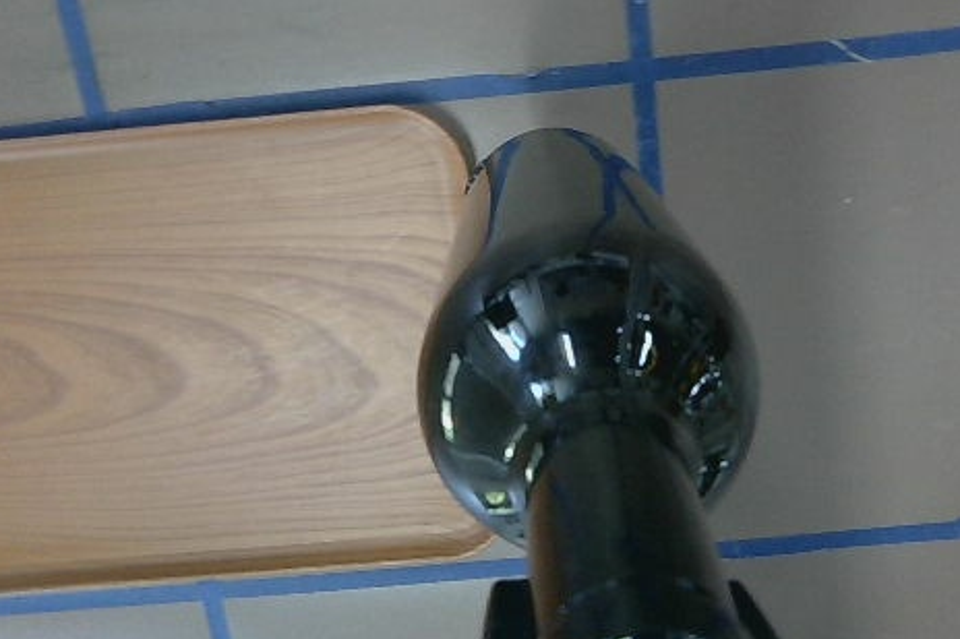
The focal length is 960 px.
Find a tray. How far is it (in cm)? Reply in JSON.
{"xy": [152, 333], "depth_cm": 45.9}
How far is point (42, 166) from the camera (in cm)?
43.7
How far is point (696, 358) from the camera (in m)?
0.198
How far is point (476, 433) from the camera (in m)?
0.195
